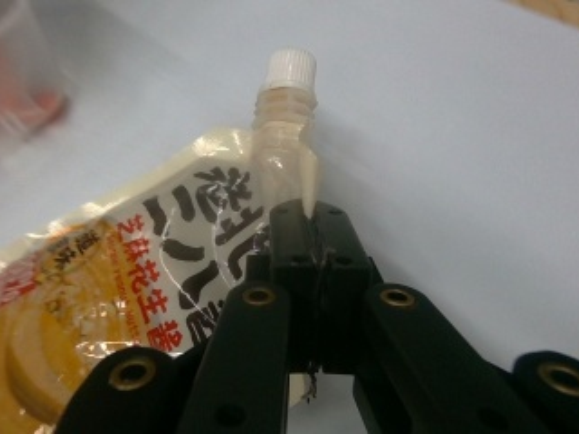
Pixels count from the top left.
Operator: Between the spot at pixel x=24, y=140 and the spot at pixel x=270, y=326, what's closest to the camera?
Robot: The spot at pixel x=270, y=326
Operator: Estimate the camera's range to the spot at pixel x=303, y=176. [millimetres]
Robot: 101 millimetres
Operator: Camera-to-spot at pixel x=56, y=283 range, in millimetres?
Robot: 120 millimetres
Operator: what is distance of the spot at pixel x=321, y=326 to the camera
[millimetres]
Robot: 78 millimetres
